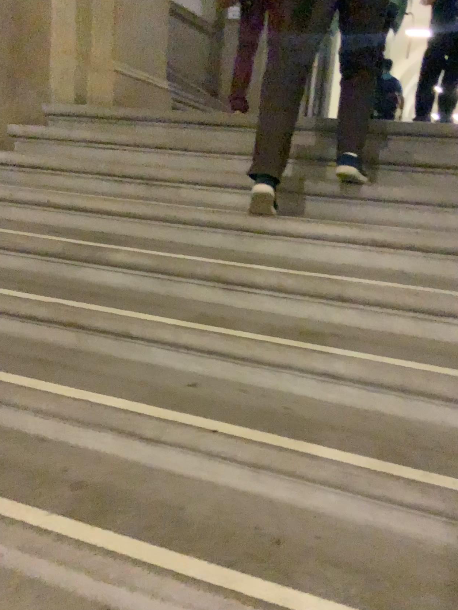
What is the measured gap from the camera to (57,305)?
6.47 feet

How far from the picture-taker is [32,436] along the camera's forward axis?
1.62 metres

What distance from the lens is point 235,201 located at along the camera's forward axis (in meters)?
2.47

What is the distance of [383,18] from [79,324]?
1642 mm

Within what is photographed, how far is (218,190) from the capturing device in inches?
101

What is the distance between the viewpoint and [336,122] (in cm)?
244

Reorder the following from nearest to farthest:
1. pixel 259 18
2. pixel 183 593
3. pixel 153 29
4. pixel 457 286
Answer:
1. pixel 183 593
2. pixel 457 286
3. pixel 259 18
4. pixel 153 29

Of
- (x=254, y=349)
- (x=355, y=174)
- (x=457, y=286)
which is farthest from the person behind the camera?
(x=355, y=174)

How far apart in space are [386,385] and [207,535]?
0.65 m

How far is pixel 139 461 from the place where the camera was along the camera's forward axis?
1528mm

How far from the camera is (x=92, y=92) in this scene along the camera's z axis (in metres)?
3.61

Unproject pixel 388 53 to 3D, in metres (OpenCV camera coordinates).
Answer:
(1.00, -1.57, 3.58)

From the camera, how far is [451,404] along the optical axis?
5.03 ft

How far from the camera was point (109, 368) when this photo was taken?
176cm

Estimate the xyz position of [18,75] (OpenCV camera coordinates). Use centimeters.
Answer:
(-121, -133, 332)

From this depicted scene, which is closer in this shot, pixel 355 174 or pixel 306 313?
pixel 306 313

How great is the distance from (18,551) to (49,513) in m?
0.11

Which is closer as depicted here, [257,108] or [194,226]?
[257,108]

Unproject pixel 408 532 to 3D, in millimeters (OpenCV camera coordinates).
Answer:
(404, 514, 1311)

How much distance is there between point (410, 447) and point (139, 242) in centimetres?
132

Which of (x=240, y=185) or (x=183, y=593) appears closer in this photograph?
(x=183, y=593)

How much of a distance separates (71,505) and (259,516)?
433 millimetres

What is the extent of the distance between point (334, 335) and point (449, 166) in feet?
3.82
